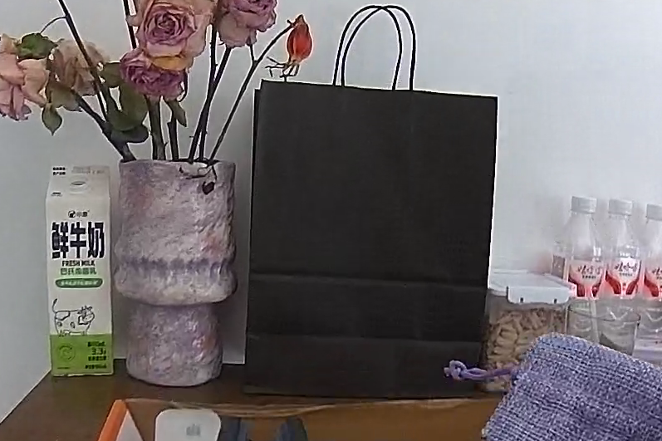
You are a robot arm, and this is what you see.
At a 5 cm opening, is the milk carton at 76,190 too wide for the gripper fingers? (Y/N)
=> Y
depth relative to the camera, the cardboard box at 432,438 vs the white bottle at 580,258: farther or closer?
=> closer
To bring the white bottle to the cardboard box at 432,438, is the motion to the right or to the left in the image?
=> left
